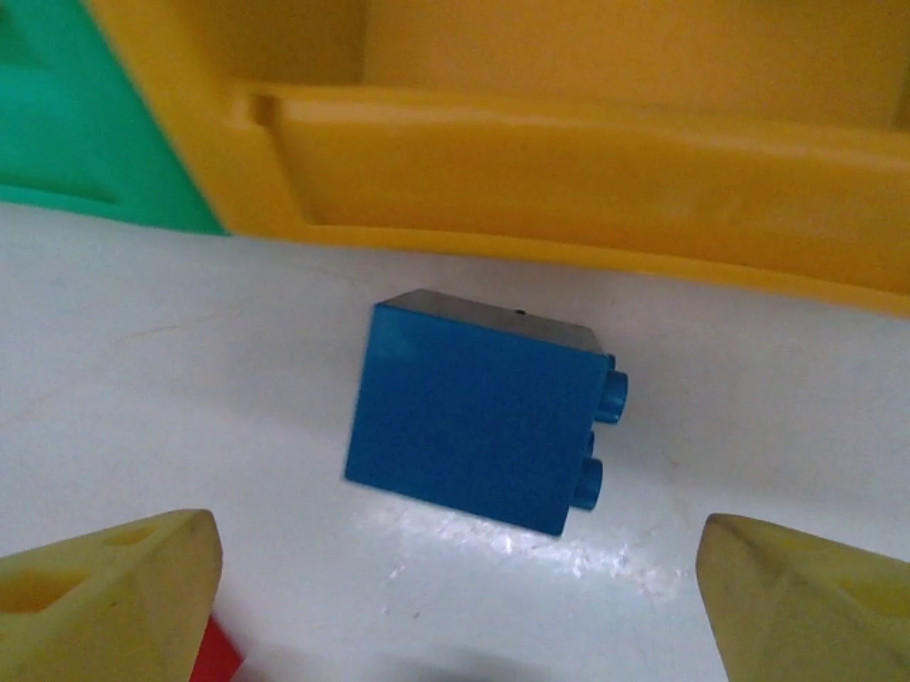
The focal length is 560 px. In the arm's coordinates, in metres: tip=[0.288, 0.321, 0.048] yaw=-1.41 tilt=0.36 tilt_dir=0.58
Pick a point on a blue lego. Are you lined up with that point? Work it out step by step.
Blue lego: at (481, 398)
Where the gripper would land: (480, 473)
Gap right in the picture ≈ 0.004 m
Gap up in the picture ≈ 0.025 m
Picture right, in the arm's axes = (cos(yaw), sin(yaw)) = (cos(-1.41), sin(-1.41)) = (0.160, -0.987)
Picture up, in the arm's axes = (-sin(yaw), cos(yaw)) = (0.987, 0.160)
Move = gap right · picture right + gap up · picture up = 0.004 · (0.160, -0.987) + 0.025 · (0.987, 0.160) = (0.025, 0.000) m
Goal = tip + move = (0.288, 0.321) + (0.025, 0.000) = (0.313, 0.321) m
Distance to move = √(0.025² + 0.000²) = 0.025 m
Lined up (within 0.02 m)? 0.025 ≥ 0.02, so no
